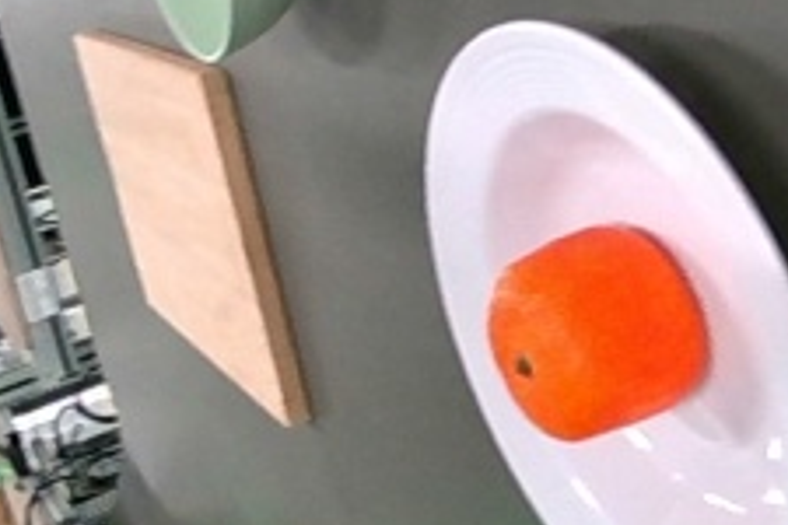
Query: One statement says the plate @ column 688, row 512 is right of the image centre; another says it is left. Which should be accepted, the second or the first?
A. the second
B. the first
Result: B.
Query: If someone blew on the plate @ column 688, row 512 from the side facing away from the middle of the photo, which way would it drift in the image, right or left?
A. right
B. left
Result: B.
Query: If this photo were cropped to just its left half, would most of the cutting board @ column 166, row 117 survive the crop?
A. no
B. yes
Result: B.
